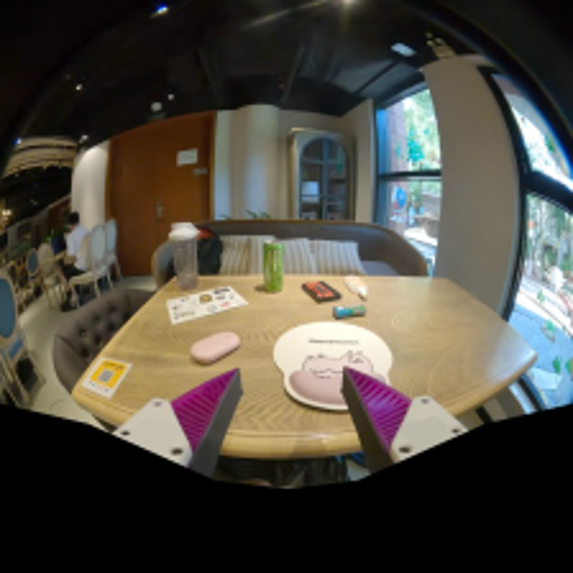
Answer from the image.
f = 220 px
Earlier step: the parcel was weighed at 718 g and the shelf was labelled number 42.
Question: For my depth test, please say which of the round wooden table at column 436, row 333 and the white jug at column 185, row 251 is the farther object.
Answer: The white jug

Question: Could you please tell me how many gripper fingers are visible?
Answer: There are two gripper fingers visible.

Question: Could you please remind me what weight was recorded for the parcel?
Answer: The parcel's recorded weight was 718 g.

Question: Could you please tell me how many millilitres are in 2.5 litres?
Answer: There are 2,500 millilitres in 2.5 litres.

Question: whether the white round mouse mat at column 323, row 364 is farther from the viewer than the green bottle at column 274, row 264
Reply YES or NO.
Answer: NO

Question: Please report the distance between the lens and the point at column 216, row 346. Give it in cm.
Answer: 40.2 cm

Question: Need to know how much deeper the sofa at column 321, row 254 is than the red-brown box at column 321, row 290. Give it in cm.
Answer: 85.9 cm

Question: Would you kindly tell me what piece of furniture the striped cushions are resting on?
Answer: The sofa.

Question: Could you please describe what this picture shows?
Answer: A gripper with two purple-lined fingers reaches over a wooden table holding several small items, in a room with a sofa, a wooden door and large windows.

